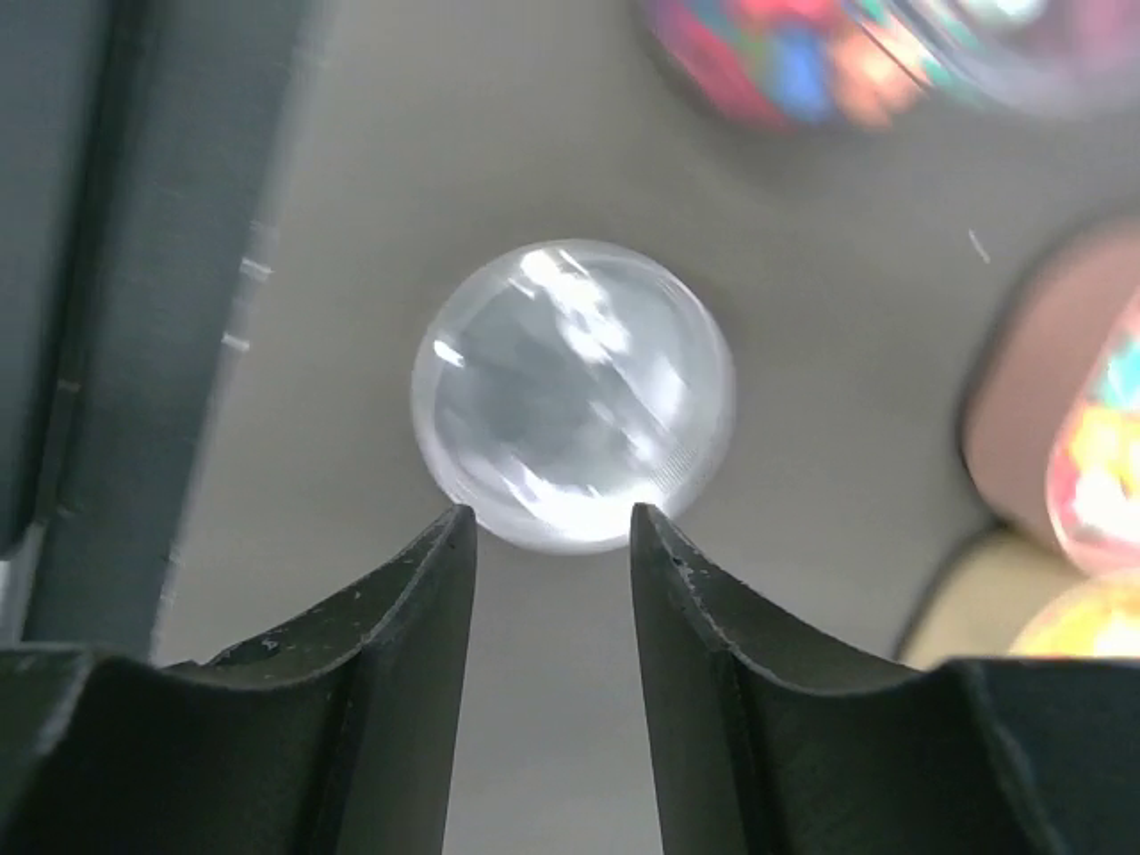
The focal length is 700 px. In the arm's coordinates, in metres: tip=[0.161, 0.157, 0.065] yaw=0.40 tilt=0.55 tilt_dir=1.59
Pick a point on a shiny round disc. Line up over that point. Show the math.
Shiny round disc: at (576, 390)
Going straight down, the gripper lands at: (511, 434)
Error right in the picture ~ 0.018 m
Error up in the picture ~ 0.012 m
Picture right, in the arm's axes = (cos(yaw), sin(yaw)) = (cos(0.40), sin(0.40)) = (0.921, 0.389)
Picture up, in the arm's axes = (-sin(yaw), cos(yaw)) = (-0.389, 0.921)
Move = error right * picture right + error up * picture up = 0.018 * (0.921, 0.389) + 0.012 * (-0.389, 0.921) = (0.012, 0.018) m
Target = tip + move = (0.161, 0.157) + (0.012, 0.018) = (0.173, 0.175) m
Distance to move = sqrt(0.012**2 + 0.018**2) = 0.022 m
Lined up to begin with (within 0.02 m)? 0.022 >= 0.02, so no
